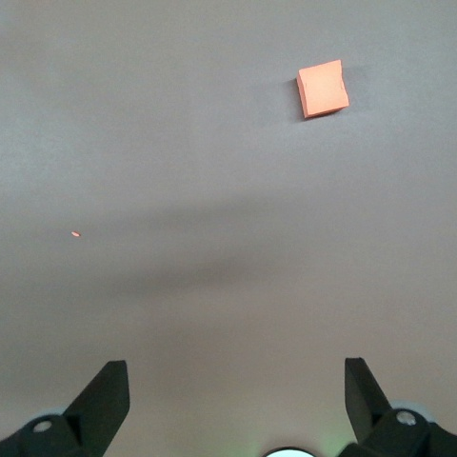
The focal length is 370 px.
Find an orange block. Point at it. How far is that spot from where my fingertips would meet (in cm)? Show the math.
Where the fingertips would meet: pixel (237, 364), depth ≈ 16.4 cm
Orange block: pixel (324, 88), depth ≈ 52.7 cm
Forward = object depth - fingertip depth = 52.7 - 16.4 = 36.3 cm
Right of the fingertips ≈ 10.1 cm
Down from the fingertips ≈ -26.3 cm
Total distance = √(forward² + right² + down²) = √(36.3² + 10.1² + (-26.3)²) = 45.9 cm
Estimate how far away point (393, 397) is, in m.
0.678
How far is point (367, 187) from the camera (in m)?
0.595
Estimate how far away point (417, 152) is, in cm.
57.9
